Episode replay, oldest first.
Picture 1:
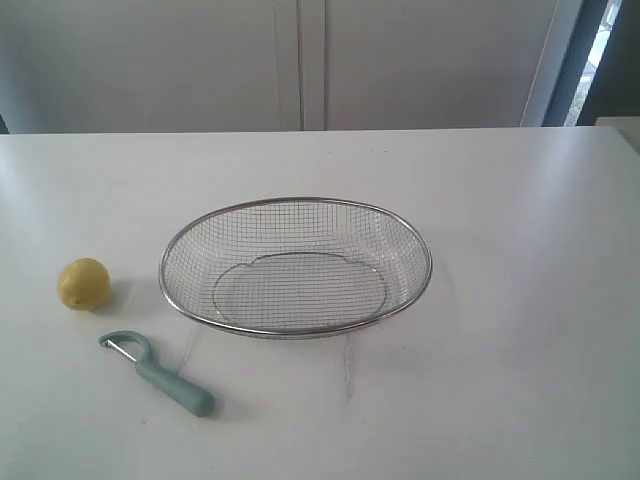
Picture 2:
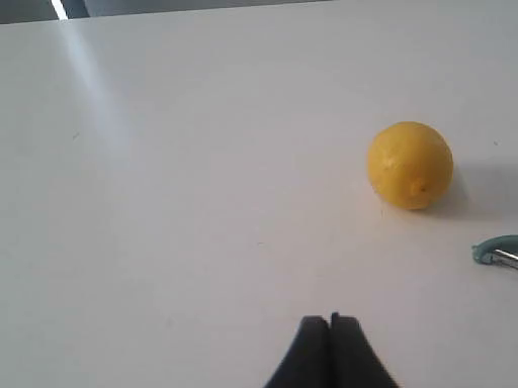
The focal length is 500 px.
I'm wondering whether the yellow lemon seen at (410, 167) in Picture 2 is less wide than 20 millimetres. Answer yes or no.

No

